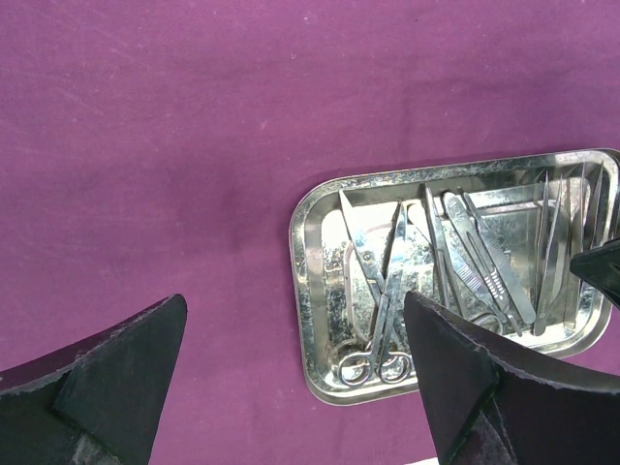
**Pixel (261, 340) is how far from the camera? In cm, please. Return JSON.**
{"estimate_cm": 25.3}

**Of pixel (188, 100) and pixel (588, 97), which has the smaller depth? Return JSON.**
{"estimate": "pixel (188, 100)"}

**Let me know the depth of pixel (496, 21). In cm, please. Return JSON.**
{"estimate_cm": 22.2}

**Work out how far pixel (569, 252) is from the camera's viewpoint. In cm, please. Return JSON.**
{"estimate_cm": 28.0}

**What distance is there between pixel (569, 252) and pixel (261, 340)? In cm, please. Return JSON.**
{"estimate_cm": 23.5}

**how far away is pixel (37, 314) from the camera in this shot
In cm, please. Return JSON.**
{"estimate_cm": 22.0}

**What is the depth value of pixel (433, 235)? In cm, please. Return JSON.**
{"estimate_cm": 25.3}

